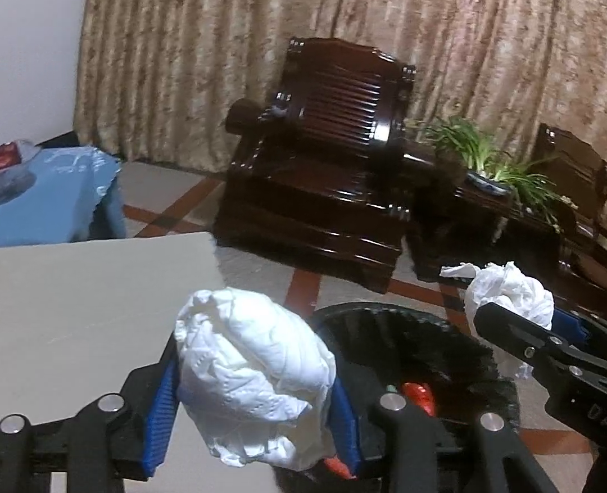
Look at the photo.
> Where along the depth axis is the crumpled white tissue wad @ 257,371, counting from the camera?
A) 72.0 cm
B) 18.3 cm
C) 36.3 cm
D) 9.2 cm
D) 9.2 cm
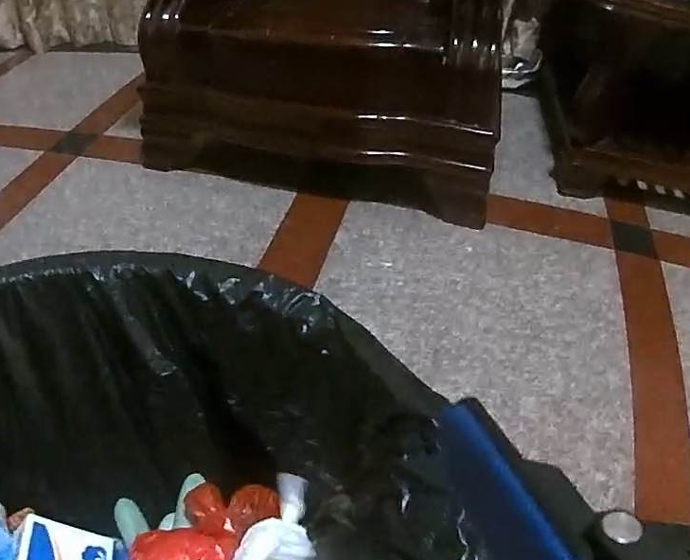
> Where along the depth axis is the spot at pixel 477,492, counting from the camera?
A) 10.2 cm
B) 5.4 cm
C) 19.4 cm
A) 10.2 cm
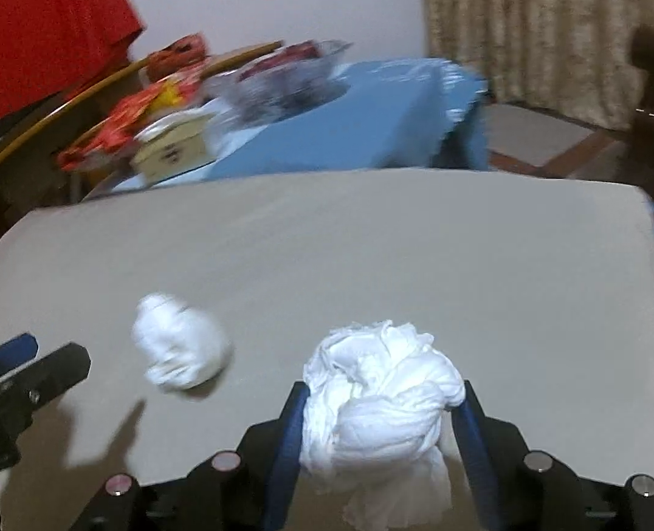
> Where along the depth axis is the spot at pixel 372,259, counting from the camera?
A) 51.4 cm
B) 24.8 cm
B) 24.8 cm
